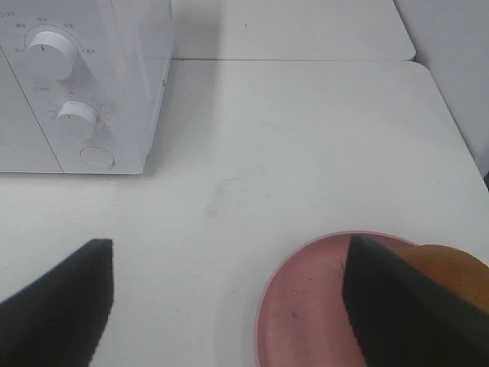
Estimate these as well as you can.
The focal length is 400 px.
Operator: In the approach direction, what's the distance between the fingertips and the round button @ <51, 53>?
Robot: 23.9 centimetres.
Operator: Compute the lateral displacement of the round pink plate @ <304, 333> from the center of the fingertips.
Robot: 7.0 centimetres to the right.
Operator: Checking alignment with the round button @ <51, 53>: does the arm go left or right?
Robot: Left.
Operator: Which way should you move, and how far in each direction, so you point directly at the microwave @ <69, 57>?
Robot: 12.5 centimetres to the left, 3.2 centimetres up.
